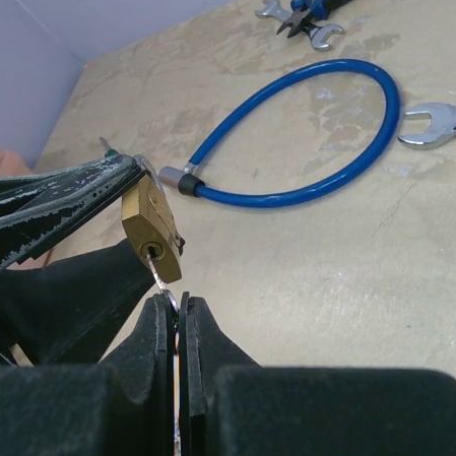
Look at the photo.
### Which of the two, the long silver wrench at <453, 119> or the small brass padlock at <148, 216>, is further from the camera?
The long silver wrench

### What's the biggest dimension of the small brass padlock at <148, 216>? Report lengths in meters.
About 0.039 m

